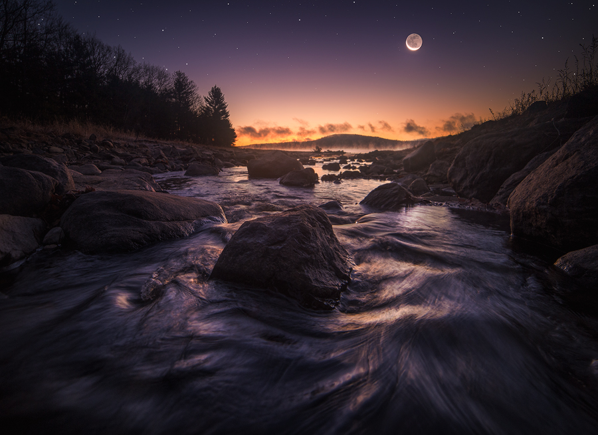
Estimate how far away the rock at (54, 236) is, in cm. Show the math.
Endpoints: (44, 236), (64, 236)
Real size ≈ 25.8 cm
Size in the image = 64 - 44 = 20 px
Focal length ≈ 240 px
Depth = focal length · real size / size in the image = 240 · 25.8 / 20 = 309.6 cm
